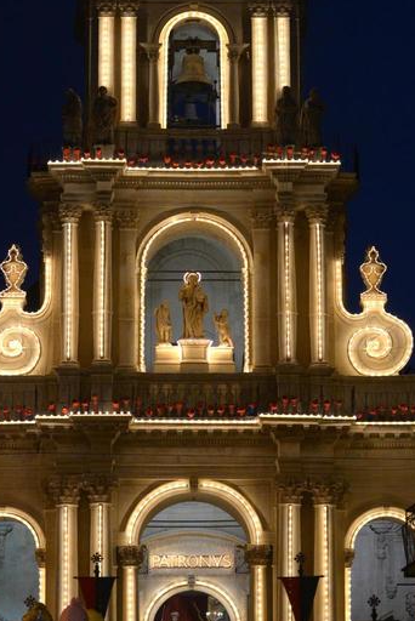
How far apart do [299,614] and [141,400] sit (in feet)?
31.2

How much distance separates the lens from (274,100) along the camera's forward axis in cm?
5656

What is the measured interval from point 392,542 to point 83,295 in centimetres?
1130

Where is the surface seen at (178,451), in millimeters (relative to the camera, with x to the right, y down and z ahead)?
(-710, 3517, 54598)

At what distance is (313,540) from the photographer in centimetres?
5423

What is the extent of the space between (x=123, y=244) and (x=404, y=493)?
9.45 meters

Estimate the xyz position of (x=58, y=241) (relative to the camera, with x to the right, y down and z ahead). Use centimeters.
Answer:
(-381, -176, 5607)

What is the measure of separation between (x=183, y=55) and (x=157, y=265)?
18.5ft

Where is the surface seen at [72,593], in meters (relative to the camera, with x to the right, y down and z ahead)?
(-3.27, 6.84, 53.04)

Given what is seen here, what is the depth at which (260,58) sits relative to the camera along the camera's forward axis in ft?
186

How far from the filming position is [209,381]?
5467 cm

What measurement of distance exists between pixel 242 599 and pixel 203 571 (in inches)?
50.6

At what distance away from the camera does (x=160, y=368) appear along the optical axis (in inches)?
2202

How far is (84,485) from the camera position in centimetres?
5387

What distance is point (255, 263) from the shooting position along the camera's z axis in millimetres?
55345

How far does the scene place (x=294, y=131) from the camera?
55327 mm

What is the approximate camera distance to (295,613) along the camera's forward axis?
48.1 metres

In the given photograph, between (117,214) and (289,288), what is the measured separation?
188 inches
